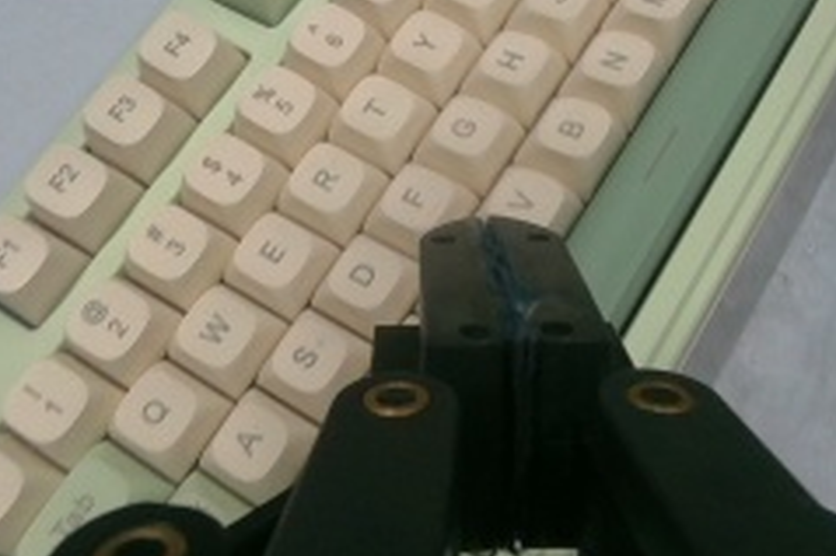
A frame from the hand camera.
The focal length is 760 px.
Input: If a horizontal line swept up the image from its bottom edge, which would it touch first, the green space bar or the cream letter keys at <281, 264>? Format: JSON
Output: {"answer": "the cream letter keys"}
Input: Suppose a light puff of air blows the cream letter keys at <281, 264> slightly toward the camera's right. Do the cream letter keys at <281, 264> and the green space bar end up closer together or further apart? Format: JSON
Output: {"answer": "closer together"}
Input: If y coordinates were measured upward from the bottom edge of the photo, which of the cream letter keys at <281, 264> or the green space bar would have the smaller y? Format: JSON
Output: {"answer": "the cream letter keys"}
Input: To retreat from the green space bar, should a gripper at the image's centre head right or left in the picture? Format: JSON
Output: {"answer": "left"}
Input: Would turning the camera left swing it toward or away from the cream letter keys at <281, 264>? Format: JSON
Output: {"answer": "toward"}
